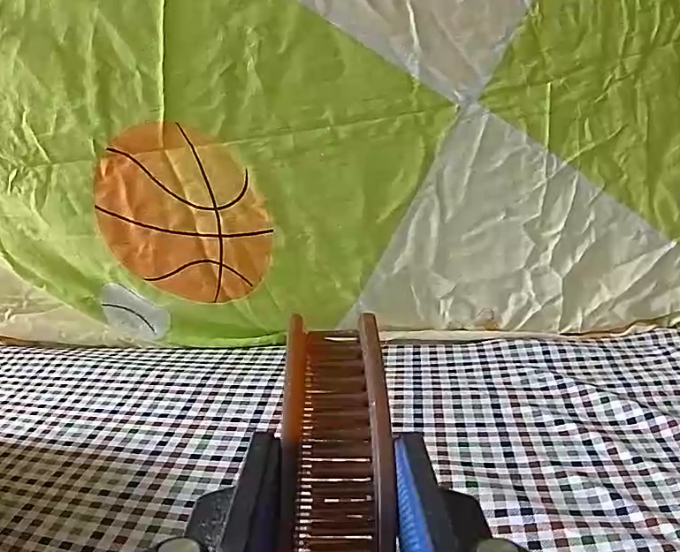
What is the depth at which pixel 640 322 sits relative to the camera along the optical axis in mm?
463

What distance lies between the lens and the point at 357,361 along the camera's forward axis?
130 millimetres

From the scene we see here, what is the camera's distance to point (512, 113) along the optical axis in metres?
0.423

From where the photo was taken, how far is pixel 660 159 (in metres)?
0.428

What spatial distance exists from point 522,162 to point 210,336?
1.037 feet

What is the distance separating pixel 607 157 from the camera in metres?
0.430

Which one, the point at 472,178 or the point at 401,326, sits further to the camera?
the point at 401,326

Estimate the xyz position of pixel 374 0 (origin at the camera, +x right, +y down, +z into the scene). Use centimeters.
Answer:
(2.8, -22.3, 39.9)

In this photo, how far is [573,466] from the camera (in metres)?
0.289

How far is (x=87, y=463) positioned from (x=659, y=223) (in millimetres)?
508

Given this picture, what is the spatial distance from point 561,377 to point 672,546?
0.195 m

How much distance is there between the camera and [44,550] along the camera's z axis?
22.5 centimetres

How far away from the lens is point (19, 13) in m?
0.386

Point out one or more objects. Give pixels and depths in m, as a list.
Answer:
- basketball-print sheet (235, 53): 0.407 m
- brown folding comb (335, 495): 0.104 m

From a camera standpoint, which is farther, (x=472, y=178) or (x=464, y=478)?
(x=472, y=178)

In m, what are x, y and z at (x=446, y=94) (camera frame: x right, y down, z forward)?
(0.087, -0.148, 0.419)

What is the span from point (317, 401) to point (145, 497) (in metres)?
0.212

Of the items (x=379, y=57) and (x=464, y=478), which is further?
(x=379, y=57)
